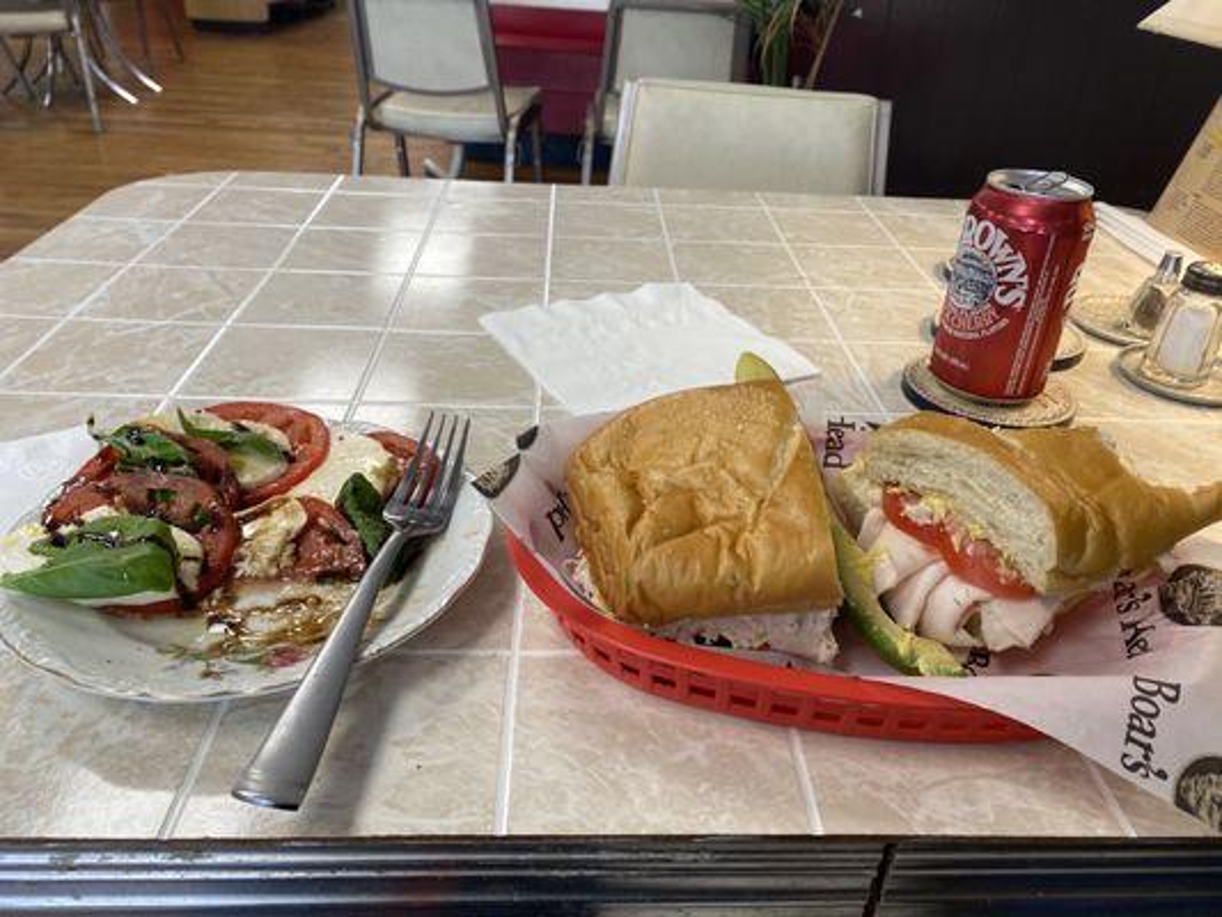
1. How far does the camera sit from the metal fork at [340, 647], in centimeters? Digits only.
51.8
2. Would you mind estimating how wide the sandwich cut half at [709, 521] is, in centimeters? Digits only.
11.1
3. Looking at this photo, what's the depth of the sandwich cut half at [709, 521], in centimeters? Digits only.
55.4
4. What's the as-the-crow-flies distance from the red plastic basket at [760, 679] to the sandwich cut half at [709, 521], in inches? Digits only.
2.8
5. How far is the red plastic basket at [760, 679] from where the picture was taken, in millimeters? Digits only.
519
